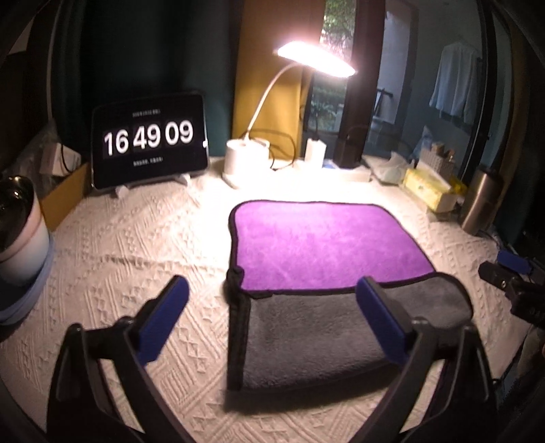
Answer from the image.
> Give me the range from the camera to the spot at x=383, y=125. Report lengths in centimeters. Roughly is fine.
191 centimeters from the camera.
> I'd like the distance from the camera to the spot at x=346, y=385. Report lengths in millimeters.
132 millimeters.
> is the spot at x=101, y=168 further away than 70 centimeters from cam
No
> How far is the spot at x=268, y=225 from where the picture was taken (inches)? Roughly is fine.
Depth: 12 inches.
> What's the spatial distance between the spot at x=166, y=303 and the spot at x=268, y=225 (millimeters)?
Somewhere around 226 millimeters.
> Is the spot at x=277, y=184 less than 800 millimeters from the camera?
Yes
